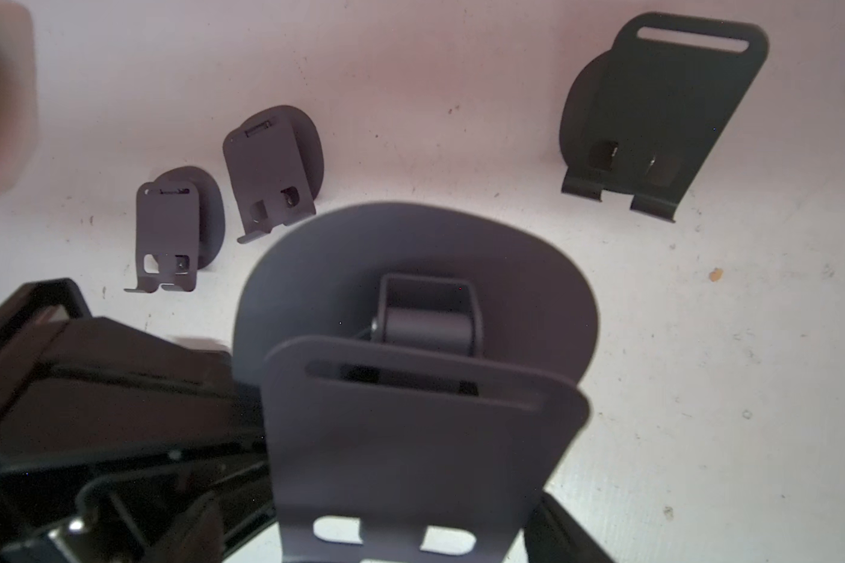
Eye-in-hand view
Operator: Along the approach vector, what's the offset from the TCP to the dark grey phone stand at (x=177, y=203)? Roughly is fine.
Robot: 10 in
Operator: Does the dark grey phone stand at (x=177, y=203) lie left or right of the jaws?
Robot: left
